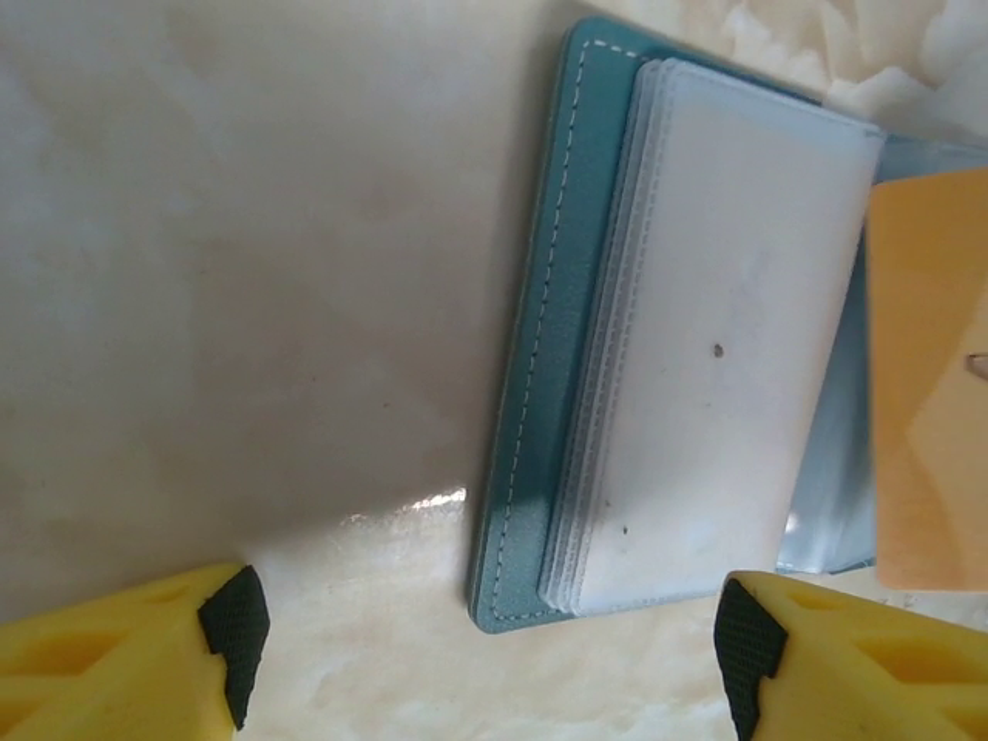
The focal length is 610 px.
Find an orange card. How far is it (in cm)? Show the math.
Pixel: (927, 388)
Opposite edges: (927, 176), (927, 588)
Size in pixels = 588 - 176 = 412 px
Actual size ≈ 8.2 cm
Depth = focal length * actual size / size in pixels = 610 * 8.2 / 412 = 12.1 cm
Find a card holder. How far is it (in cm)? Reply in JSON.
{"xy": [533, 388], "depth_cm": 10.1}
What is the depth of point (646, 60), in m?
0.093
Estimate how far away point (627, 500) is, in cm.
10.8
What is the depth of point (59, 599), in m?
0.084
